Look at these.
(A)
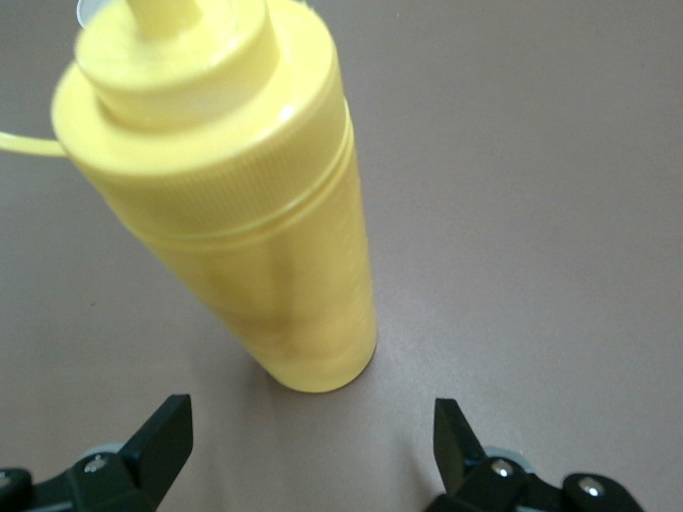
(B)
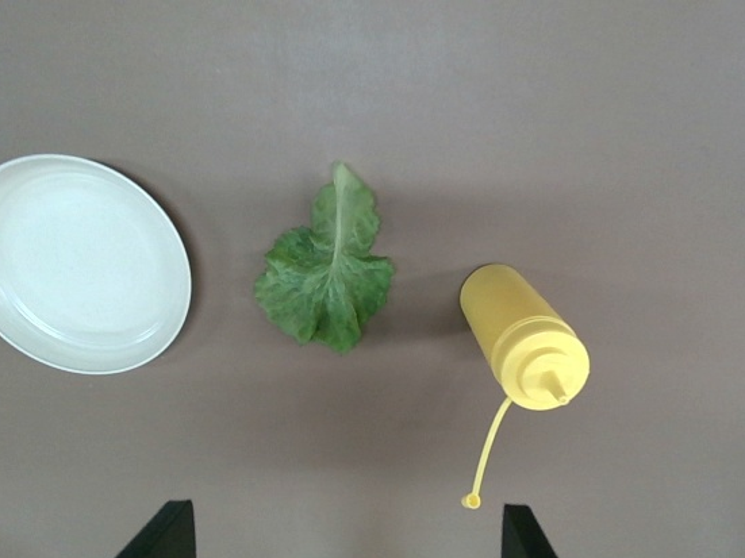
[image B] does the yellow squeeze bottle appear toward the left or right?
right
